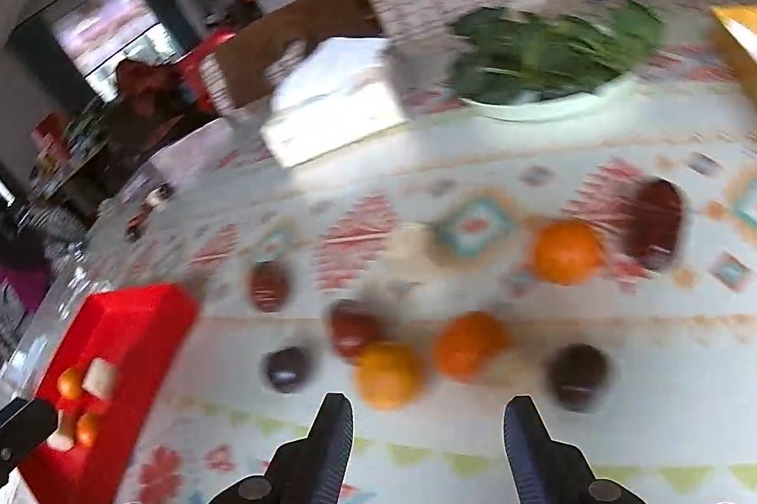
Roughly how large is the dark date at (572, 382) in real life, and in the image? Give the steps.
Actual size ≈ 2.9 cm
Endpoints: (558, 406), (594, 346)
Size in pixels = √((594 − 558)² + (406 − 346)²) = 70 px
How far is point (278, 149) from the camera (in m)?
0.419
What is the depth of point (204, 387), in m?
0.284
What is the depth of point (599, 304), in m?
0.205
